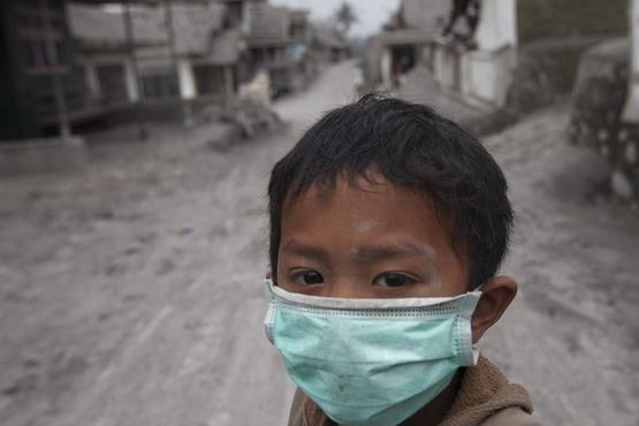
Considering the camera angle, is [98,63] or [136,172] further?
[98,63]

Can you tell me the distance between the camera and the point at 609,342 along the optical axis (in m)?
3.87

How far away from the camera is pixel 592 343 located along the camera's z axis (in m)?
3.88

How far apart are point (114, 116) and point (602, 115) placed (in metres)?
15.4

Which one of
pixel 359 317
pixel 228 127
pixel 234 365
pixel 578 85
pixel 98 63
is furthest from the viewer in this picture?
pixel 98 63

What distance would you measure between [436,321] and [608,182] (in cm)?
637

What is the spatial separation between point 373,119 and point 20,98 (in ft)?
48.2

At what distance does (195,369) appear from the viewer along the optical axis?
4050 millimetres

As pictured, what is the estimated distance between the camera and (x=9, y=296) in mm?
5453

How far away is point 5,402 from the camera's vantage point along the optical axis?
3.79 m

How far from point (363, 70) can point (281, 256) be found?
44.5 meters

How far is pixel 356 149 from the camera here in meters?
1.16

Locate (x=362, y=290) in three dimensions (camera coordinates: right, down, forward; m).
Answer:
(0.07, 0.13, 1.10)

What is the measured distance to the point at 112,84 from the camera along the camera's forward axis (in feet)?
88.7

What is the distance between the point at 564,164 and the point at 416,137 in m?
6.93

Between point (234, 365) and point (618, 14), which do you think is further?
point (618, 14)

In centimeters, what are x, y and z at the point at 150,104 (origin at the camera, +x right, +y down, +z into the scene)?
(-493, -320, 1945)

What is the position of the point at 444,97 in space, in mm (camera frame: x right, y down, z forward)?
(3719, -3414, 18672)

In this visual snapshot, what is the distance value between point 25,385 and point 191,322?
1150 mm

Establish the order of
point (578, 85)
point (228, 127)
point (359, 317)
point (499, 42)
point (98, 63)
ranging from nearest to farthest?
point (359, 317), point (578, 85), point (499, 42), point (228, 127), point (98, 63)

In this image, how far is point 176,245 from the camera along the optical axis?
6.82m

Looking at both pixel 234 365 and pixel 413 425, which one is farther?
pixel 234 365

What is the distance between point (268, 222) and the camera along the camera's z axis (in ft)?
4.67
